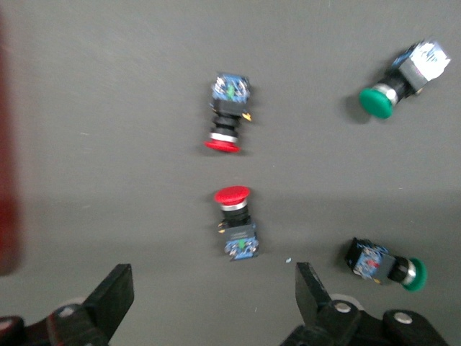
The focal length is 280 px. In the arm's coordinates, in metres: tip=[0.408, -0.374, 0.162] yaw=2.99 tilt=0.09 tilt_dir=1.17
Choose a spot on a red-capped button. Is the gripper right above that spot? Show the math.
Red-capped button: pixel (233, 194)
Going straight down, the gripper lands at: (225, 212)
Gap right in the picture ≈ 0.007 m
Gap up in the picture ≈ 0.017 m
Picture right, in the arm's axes = (cos(yaw), sin(yaw)) = (cos(2.99), sin(2.99)) = (-0.989, 0.151)
Picture up, in the arm's axes = (-sin(yaw), cos(yaw)) = (-0.151, -0.989)
Move = gap right × picture right + gap up × picture up = 0.007 × (-0.989, 0.151) + 0.017 × (-0.151, -0.989) = (-0.009, -0.016) m
Goal = tip + move = (0.408, -0.374) + (-0.009, -0.016) = (0.399, -0.390) m
Distance to move = √((-0.009)² + (-0.016)²) = 0.018 m
Lined up (within 0.02 m)? 0.018 < 0.02, so yes
